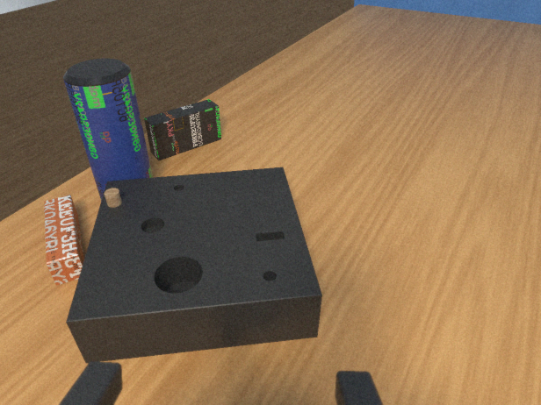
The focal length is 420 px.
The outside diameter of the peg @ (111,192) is 1cm.
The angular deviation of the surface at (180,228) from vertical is 90 deg.
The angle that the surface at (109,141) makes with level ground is 90 deg.
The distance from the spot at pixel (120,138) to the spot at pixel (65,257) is 11cm.
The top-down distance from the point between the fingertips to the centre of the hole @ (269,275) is 13cm.
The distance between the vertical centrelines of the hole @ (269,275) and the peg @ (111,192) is 15cm.
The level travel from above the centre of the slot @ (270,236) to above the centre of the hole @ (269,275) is 4cm.
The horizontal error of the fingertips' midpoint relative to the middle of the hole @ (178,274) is 14cm.
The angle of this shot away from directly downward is 52 deg.
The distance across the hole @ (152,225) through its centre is 2cm.
